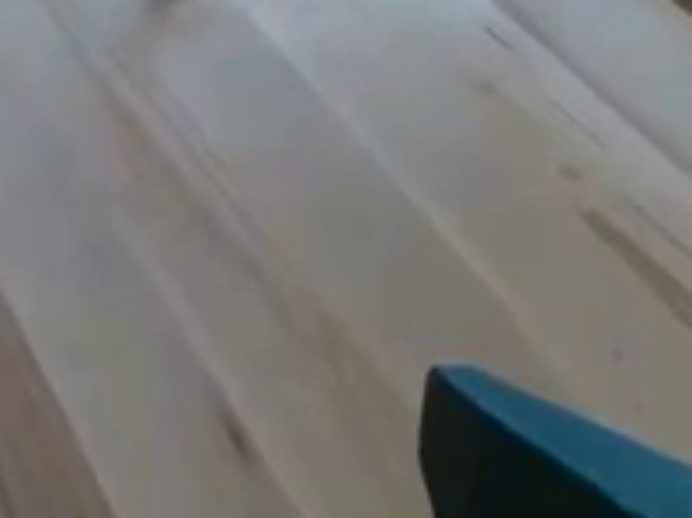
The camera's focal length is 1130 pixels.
Operator: The surface at column 460, row 460 and the surface at column 547, row 161: which one is nearer to the camera?
Robot: the surface at column 460, row 460
Operator: Tell me how far into the scene the surface at column 606, row 516 sits, measured from the camera. Use centimeters.
Robot: 8.4 cm
Operator: Judging by depth only, is the surface at column 349, row 185 nearer to the viewer than the surface at column 655, row 71? Answer yes or no.
Robot: yes
